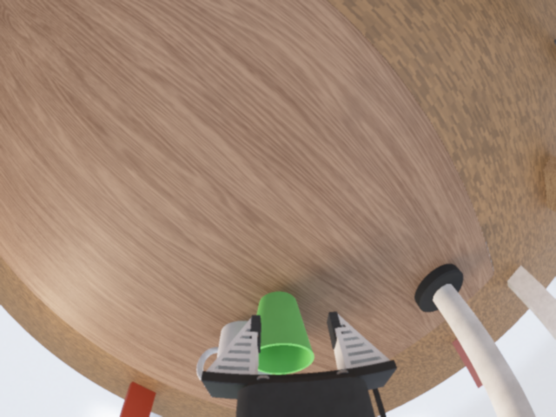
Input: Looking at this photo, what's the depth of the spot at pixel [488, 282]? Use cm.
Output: 152.4 centimetres
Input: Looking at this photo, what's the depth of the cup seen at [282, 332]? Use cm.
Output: 22.3 centimetres
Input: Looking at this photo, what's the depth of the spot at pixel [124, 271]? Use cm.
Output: 27.6 centimetres
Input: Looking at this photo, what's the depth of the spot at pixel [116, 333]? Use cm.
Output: 34.0 centimetres
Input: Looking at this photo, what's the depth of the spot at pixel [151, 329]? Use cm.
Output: 32.8 centimetres
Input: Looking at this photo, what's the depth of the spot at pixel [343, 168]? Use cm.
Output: 23.0 centimetres
